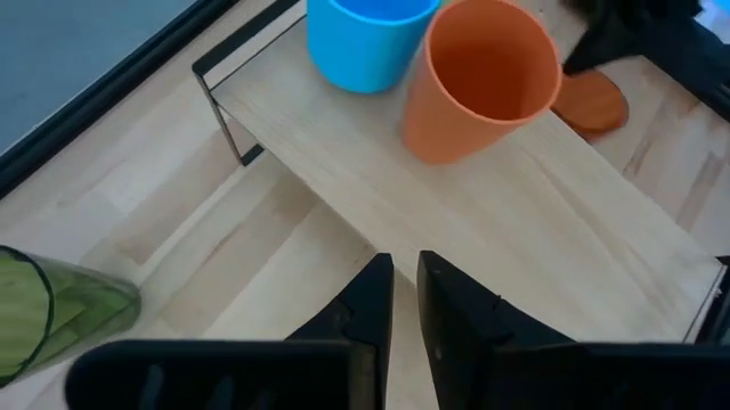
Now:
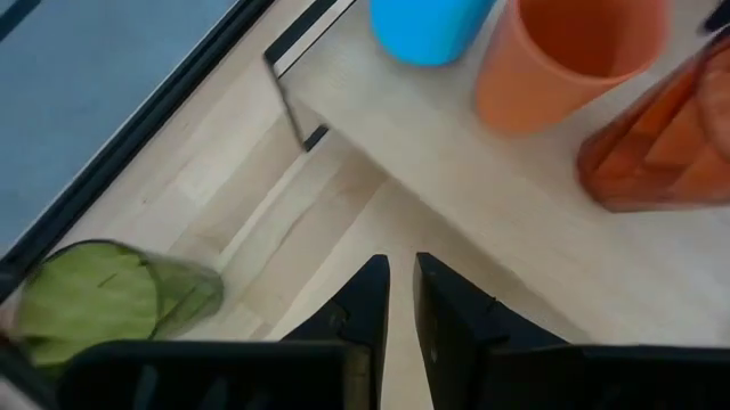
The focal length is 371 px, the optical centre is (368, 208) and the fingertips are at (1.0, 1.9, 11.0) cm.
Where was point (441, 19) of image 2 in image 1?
[369, 52]
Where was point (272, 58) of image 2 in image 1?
[201, 70]
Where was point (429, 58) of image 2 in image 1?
[359, 86]
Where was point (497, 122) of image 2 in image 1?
[421, 152]
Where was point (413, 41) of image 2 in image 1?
[344, 68]
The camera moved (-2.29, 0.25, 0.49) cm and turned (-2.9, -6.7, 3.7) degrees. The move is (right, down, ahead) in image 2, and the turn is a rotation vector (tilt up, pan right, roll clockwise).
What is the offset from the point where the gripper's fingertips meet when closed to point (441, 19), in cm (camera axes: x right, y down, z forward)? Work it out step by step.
Same point in image 1: (369, 52)
Lens distortion: small
Corrected for the turn = (369, 52) rotated by (2.9, 6.7, -3.7) degrees = (402, 27)
Disparity in x = 402 - 441 = -39 px
Pixels from centre = 402 - 368 = 34 px
Depth = (focal length * move right - pixels from centre * move ahead) / disparity = (371 * (-2.29) - 34 * 0.49) / (-39) = (-849.59 - 16.66) / (-39) = -866.25 / (-39) = 22.2 cm
Right of the camera ~ 4.5 cm
Down from the camera ~ -11.4 cm
From the fingertips = (right, down, depth) - fingertips = (4.5, -11.4, 22.2) - (1.0, 1.9, 11.0) = (3.5, -13.3, 11.2) cm
Between the fingers? no
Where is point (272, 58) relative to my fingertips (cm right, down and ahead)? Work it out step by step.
Same point in image 1: (201, 70)
Lens distortion: small
Corrected for the turn = (201, 70) rotated by (2.9, 6.7, -3.7) degrees = (239, 65)
Disparity in x = 239 - 272 = -33 px
Pixels from centre = 239 - 368 = -129 px
Depth = (focal length * move right - pixels from centre * move ahead) / disparity = (371 * (-2.29) - (-129) * 0.49) / (-33) = (-849.59 - (-63.21)) / (-33) = -786.38 / (-33) = 23.8 cm
Right of the camera = (x - centre x) * depth / focal length = (272 - 368) * 23.8 / 371 = -6.2 cm
Down from the camera = (y - centre y) * depth / focal length = (58 - 208) * 23.8 / 371 = -9.6 cm
From the fingertips = (right, down, depth) - fingertips = (-6.2, -9.6, 23.8) - (1.0, 1.9, 11.0) = (-7.2, -11.5, 12.8) cm
Between the fingers? no
